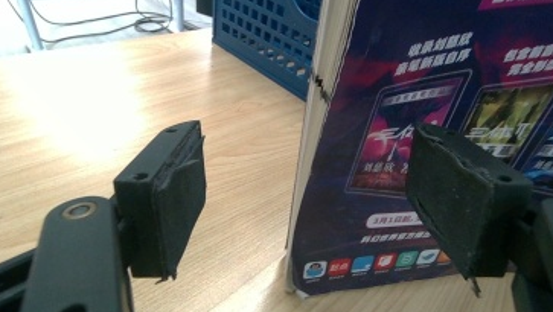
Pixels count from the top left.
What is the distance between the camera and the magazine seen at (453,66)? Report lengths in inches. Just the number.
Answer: 5.1
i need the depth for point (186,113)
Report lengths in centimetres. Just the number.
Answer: 32.9
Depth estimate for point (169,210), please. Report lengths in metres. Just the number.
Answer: 0.078
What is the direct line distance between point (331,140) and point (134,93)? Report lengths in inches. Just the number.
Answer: 10.7
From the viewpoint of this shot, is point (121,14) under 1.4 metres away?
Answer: No
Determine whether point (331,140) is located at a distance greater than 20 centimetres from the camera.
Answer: No
